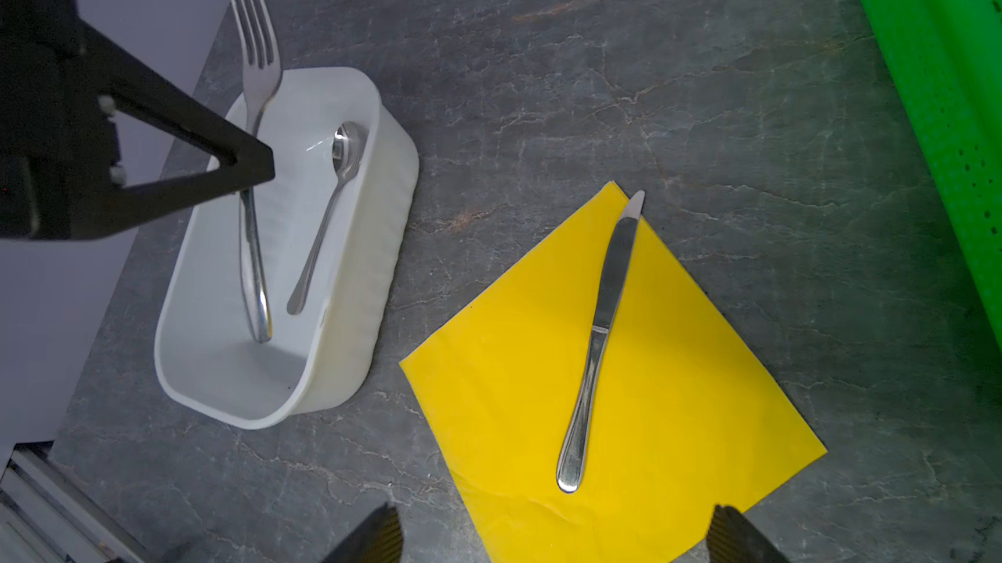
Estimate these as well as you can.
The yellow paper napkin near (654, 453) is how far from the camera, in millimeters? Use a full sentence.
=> The z-distance from the camera to the yellow paper napkin near (654, 453) is 234 mm.
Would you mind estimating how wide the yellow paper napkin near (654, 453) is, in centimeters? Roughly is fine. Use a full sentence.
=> The width of the yellow paper napkin near (654, 453) is 20 cm.
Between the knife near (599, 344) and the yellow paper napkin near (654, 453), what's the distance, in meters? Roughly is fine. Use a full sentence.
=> Measured point to point, the knife near (599, 344) and the yellow paper napkin near (654, 453) are 0.07 m apart.
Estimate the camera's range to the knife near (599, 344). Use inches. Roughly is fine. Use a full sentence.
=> From the viewpoint of this photo, the knife near (599, 344) is 10 in away.
